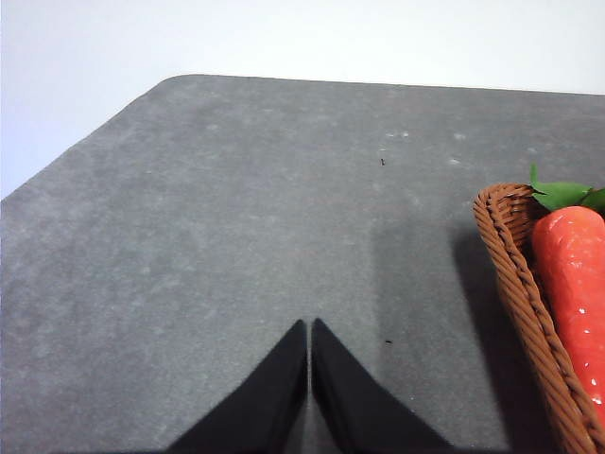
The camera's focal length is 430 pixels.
Query: Does the camera see the carrot at column 573, row 274 at a greater distance than point column 535, row 326? Return a boolean.
Result: True
Query: Relative to the camera, is point column 165, row 67 nearer than point column 35, row 221? Return a boolean.
Result: False
Query: Is point column 250, row 214 more remote from the camera than point column 94, row 347? Return a boolean.
Result: True
Query: How far does the camera sit from point column 48, row 401?
Result: Approx. 229mm.
Query: How much is the distance from the carrot at column 573, row 274 to point column 35, row 221?
Result: Approx. 402mm.
